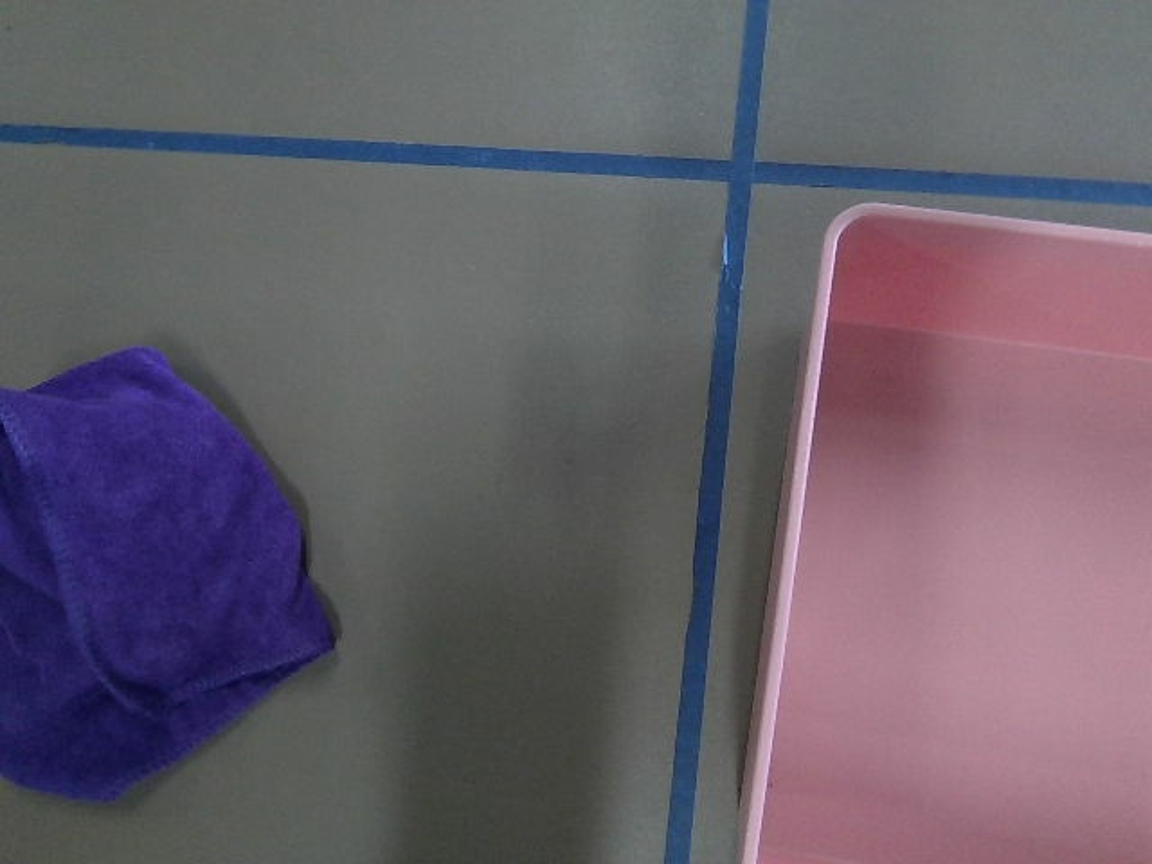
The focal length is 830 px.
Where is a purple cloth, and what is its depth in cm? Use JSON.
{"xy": [157, 602], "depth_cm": 36.2}
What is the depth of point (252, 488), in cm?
37.4
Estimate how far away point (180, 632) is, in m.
0.362
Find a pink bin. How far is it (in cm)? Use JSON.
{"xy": [954, 710], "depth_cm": 33.5}
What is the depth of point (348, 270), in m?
0.394
